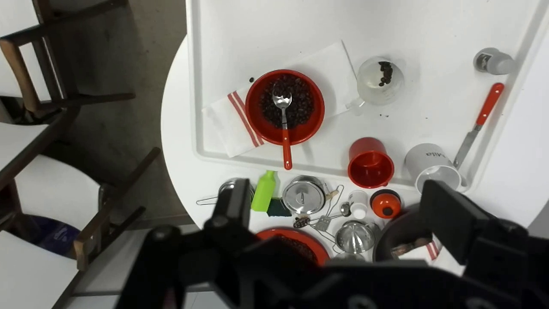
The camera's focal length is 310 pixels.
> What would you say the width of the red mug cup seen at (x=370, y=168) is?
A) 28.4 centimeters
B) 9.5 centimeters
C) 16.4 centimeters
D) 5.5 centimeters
B)
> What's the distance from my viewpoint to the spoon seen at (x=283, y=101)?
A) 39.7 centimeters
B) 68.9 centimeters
B)
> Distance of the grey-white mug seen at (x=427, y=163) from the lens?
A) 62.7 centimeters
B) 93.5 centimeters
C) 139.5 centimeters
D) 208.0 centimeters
A)
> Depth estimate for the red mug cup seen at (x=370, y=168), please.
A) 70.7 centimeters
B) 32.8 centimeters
A)
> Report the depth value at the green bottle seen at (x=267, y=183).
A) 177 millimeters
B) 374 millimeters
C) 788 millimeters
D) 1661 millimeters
C)
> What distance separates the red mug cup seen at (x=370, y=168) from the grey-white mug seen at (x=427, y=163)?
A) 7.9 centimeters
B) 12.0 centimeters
B)
